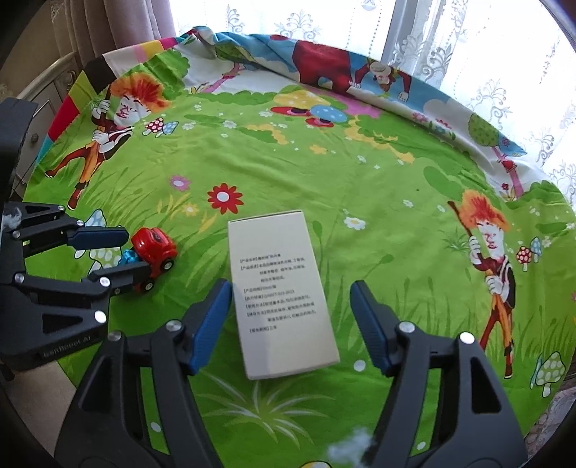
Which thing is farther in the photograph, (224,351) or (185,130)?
(185,130)

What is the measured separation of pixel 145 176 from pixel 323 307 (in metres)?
0.24

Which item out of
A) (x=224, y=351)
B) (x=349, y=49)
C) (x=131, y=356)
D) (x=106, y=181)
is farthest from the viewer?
(x=349, y=49)

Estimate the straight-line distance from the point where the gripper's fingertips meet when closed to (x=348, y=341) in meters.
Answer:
0.07

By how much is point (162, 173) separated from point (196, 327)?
209 mm

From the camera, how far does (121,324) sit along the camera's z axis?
0.14m

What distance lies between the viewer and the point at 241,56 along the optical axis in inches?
14.24

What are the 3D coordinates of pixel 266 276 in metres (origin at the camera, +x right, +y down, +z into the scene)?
(-0.014, 0.028, 0.117)

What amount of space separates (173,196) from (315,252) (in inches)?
6.04

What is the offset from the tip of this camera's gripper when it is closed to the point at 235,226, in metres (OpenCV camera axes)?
(-0.035, -0.036, 0.003)

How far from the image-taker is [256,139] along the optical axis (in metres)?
0.26

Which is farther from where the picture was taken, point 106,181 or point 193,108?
point 193,108

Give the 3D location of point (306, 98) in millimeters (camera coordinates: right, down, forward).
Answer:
(24, -204, 316)

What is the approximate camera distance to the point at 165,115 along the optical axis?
283mm

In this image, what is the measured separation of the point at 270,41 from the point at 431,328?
51.5 centimetres

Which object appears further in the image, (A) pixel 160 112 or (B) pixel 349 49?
(B) pixel 349 49

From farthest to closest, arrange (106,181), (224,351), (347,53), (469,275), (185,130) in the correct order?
1. (347,53)
2. (185,130)
3. (106,181)
4. (469,275)
5. (224,351)

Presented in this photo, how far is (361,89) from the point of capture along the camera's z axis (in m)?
0.32

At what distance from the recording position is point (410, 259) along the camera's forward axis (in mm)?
187

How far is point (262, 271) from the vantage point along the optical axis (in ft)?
0.39

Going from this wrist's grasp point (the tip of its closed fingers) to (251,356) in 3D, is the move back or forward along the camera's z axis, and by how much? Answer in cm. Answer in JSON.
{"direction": "back", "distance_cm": 3.5}

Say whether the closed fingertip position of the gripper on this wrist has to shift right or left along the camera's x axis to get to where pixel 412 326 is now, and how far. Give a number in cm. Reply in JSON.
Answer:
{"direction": "right", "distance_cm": 4.5}

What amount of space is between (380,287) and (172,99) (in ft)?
1.39

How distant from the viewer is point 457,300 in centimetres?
16.6

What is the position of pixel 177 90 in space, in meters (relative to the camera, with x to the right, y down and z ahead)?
(-0.217, -0.255, 0.324)

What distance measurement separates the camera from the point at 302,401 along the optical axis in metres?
0.12

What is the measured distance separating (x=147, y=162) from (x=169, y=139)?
0.05m
